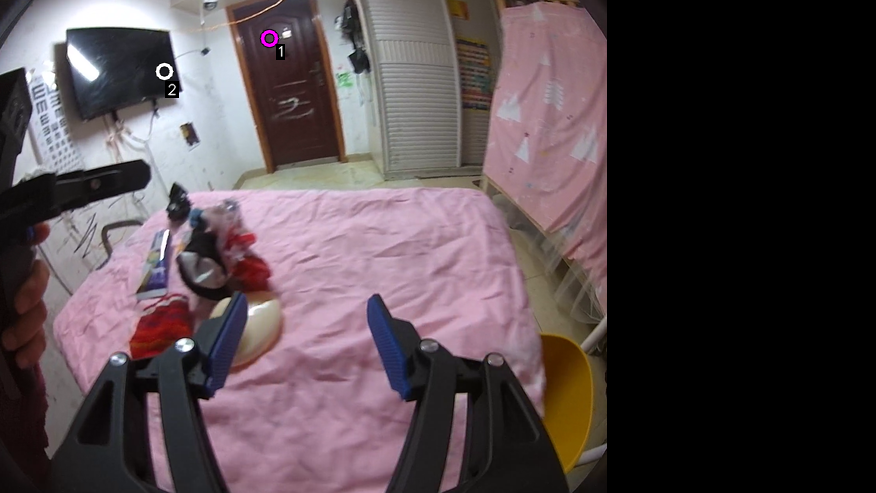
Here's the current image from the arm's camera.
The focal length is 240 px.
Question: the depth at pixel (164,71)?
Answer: About 1.10m.

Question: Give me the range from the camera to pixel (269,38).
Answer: About 1.74m.

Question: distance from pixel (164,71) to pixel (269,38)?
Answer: About 1.27m.

